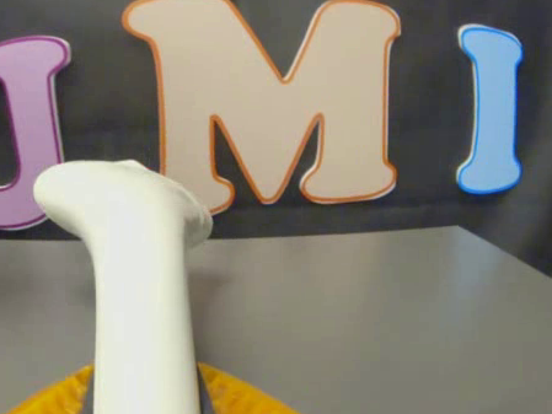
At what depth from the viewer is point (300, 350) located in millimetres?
217

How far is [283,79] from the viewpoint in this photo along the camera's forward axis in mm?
475

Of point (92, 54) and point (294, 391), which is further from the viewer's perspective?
point (92, 54)

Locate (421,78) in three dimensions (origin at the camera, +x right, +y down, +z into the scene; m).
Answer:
(0.217, -0.200, 0.518)

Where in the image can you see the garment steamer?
[133, 329]

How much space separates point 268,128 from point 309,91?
7.6 cm

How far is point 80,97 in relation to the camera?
0.432 meters

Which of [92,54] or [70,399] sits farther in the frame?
[92,54]

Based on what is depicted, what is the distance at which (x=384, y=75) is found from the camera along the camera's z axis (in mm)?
504

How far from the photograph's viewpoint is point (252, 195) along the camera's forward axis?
20.24 inches

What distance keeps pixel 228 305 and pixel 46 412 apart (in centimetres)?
18.0

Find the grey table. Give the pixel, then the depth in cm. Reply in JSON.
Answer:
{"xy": [402, 318], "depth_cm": 25.3}

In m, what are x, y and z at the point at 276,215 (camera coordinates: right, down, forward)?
(0.001, 0.013, 0.531)

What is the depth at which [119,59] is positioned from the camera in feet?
1.394

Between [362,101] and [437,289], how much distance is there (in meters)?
0.308

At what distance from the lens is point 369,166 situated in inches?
21.20

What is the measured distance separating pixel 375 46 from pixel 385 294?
0.374 metres

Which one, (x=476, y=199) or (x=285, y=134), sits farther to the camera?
(x=476, y=199)

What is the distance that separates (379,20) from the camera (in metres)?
0.480
